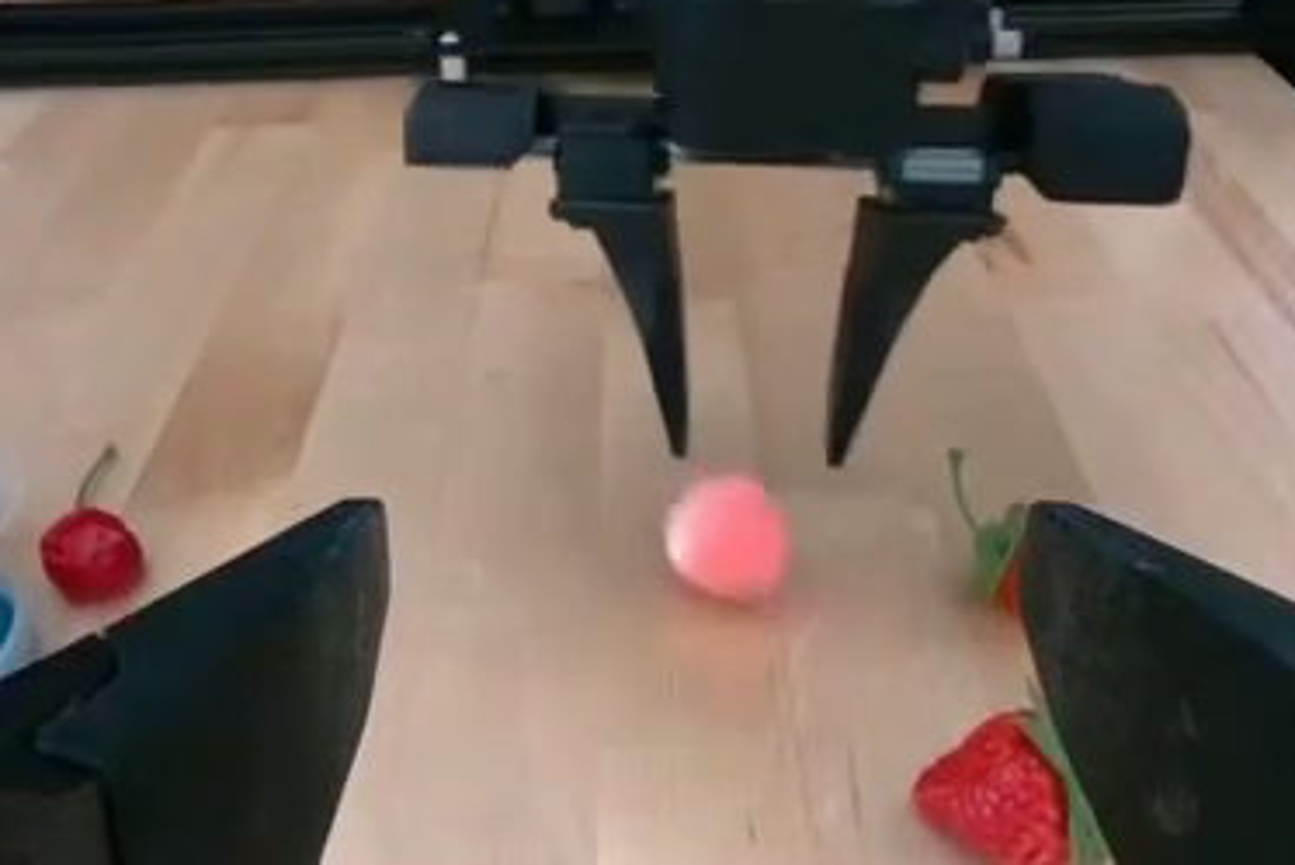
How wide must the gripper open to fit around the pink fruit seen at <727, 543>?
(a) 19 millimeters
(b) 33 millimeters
b
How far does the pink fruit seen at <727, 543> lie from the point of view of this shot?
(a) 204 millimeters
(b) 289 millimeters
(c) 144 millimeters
b
